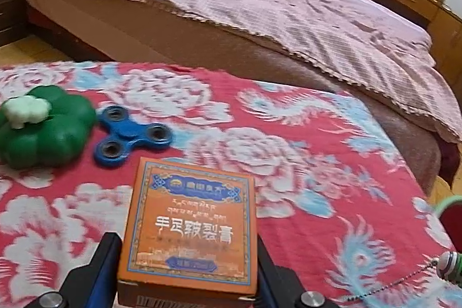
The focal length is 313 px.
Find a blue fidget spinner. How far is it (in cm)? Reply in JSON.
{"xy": [132, 143], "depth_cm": 26.2}
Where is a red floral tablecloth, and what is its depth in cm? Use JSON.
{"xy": [36, 231], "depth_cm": 19.4}
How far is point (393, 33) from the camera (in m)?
1.092
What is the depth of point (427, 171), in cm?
63.6
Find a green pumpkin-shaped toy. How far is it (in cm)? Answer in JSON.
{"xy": [43, 131], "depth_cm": 22.5}
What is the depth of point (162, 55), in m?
0.963
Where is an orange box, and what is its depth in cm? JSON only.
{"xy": [191, 231], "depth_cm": 9.8}
